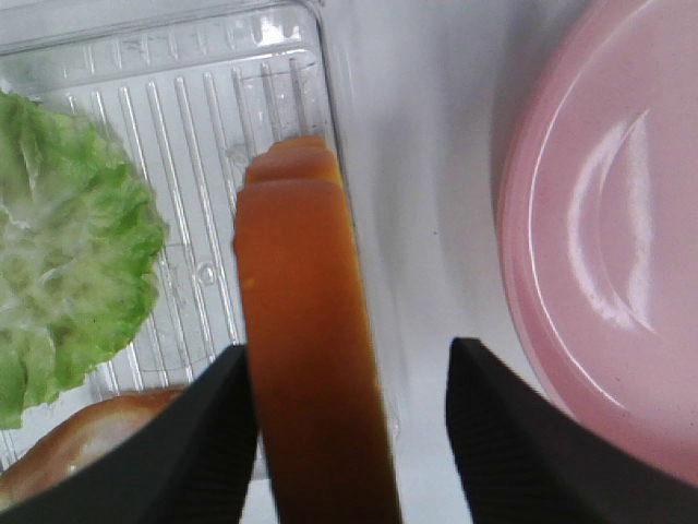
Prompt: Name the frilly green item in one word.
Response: Lettuce

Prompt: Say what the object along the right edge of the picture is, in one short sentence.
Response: It is a round pink dish.

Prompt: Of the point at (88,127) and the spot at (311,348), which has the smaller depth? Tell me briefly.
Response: That would be the spot at (311,348).

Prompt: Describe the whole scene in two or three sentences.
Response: A long orange-brown item stands out in the middle of the view, close to two dark, blurry gripper fingers at the bottom. Behind it, a clear ribbed tray holds a frilly green leaf and a shiny brown item. A round pink dish sits to the right on a pale surface.

